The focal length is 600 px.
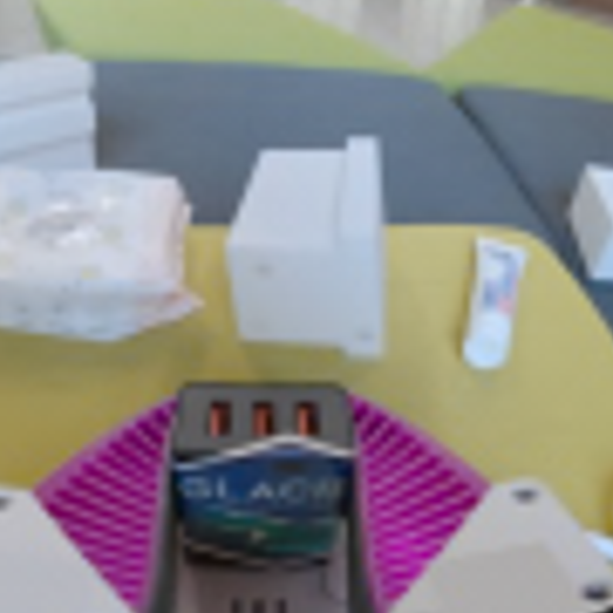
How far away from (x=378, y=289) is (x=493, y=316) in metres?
0.073

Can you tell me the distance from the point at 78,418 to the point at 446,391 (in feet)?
0.586

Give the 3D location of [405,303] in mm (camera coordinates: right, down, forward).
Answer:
(57, -1, 346)

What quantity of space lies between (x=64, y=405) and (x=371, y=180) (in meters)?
0.189

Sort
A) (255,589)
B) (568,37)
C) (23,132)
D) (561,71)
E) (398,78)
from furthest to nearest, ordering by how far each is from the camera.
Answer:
(568,37) → (561,71) → (398,78) → (23,132) → (255,589)

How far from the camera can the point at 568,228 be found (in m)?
0.517

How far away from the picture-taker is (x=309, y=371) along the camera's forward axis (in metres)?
0.300

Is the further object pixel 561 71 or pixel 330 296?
pixel 561 71

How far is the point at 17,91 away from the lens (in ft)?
1.363

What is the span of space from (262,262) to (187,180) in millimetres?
263

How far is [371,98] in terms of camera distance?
713 mm

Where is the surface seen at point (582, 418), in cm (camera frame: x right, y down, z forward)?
(14.6, 6.7, 29.1)

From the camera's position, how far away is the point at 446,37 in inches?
98.89

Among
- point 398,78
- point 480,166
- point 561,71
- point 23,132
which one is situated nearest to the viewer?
point 23,132

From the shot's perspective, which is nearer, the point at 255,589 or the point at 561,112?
the point at 255,589

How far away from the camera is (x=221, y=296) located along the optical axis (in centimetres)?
33.4

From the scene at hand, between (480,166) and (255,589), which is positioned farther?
(480,166)

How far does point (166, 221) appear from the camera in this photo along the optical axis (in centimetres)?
32.3

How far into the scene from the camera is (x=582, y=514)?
0.802 feet

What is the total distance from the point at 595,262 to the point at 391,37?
2.261m

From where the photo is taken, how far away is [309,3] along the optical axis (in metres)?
2.826

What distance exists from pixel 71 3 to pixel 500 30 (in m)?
0.910

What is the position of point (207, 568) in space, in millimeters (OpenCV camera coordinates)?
(-28, 83, 170)
